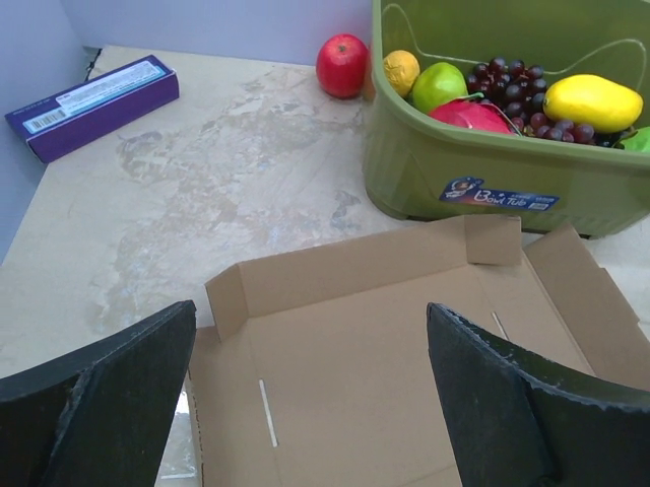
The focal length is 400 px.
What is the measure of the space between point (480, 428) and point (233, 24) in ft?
1.962

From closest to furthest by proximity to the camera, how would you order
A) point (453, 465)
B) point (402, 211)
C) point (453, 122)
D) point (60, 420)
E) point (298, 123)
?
point (60, 420) < point (453, 465) < point (453, 122) < point (402, 211) < point (298, 123)

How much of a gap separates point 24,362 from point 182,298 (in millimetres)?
142

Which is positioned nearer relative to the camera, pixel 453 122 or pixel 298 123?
pixel 453 122

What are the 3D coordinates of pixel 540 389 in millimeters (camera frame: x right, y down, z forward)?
(39, 26, 73)

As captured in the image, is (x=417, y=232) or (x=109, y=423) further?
(x=417, y=232)

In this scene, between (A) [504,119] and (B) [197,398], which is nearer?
(B) [197,398]

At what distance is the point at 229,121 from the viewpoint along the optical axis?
0.521 meters

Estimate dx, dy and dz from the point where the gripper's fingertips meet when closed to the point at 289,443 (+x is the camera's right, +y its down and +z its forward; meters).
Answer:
(-0.028, 0.148, 0.195)

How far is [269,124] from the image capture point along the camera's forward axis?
1.726ft

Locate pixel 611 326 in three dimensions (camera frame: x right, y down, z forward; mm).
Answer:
(274, 78, 383)

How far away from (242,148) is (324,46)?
0.591ft

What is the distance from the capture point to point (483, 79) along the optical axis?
0.534m

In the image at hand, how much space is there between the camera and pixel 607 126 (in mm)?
459

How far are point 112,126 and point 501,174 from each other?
0.451 metres

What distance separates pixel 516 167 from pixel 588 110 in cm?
17.9

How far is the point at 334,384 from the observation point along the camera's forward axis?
373 millimetres

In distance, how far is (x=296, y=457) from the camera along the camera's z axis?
339 mm

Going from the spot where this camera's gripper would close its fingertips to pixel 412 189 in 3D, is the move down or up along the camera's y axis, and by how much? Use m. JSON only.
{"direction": "up", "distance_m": 0.083}

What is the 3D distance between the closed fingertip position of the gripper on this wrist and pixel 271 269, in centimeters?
24.5

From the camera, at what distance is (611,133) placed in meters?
0.465

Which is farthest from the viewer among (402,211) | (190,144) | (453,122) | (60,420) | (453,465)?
(190,144)

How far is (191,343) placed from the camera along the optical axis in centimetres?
14.5

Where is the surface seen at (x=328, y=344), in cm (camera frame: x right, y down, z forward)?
(-0.3, 9.6, 39.1)

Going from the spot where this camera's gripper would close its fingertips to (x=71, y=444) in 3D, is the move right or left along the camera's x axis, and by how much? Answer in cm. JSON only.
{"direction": "left", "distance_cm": 4.3}

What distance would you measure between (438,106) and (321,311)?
28.9 centimetres

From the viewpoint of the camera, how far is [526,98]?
0.518 m
